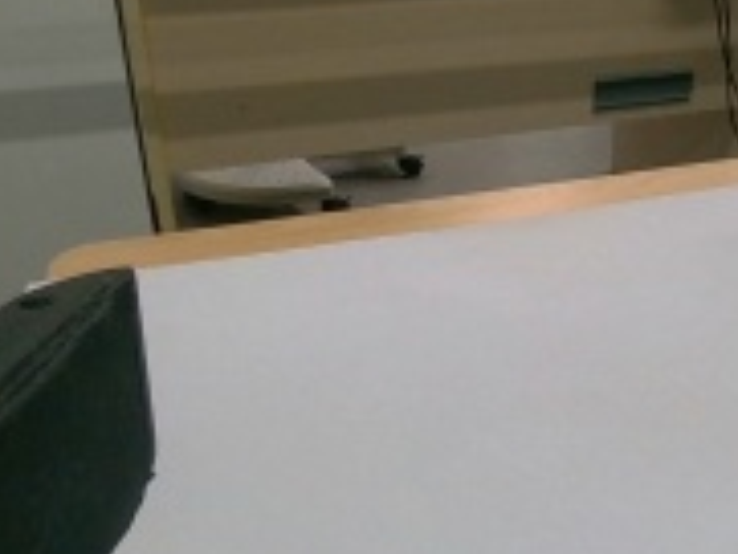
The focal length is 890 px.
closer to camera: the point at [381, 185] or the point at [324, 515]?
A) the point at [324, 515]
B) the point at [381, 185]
A)
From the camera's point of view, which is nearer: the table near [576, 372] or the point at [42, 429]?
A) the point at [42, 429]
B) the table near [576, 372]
A)
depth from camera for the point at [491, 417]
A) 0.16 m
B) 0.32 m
B)
